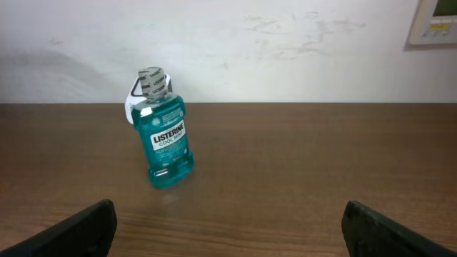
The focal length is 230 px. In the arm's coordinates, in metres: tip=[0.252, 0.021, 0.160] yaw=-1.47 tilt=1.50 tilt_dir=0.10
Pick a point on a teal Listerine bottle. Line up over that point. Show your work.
Teal Listerine bottle: at (159, 113)
Going straight down, the gripper lands: below the image
Offset right in the image ≈ -0.094 m
Offset up in the image ≈ 0.219 m
Image right, in the arm's axes = (cos(yaw), sin(yaw)) = (cos(-1.47), sin(-1.47)) = (0.101, -0.995)
Image up, in the arm's axes = (-sin(yaw), cos(yaw)) = (0.995, 0.101)
Move = offset right · image right + offset up · image up = -0.094 · (0.101, -0.995) + 0.219 · (0.995, 0.101) = (0.208, 0.116) m
Target = tip + move = (0.252, 0.021) + (0.208, 0.116) = (0.460, 0.137) m
Length of the move = √(0.208² + 0.116²) = 0.238 m
Lined up before moving (within 0.02 m)? 0.238 ≥ 0.02, so no
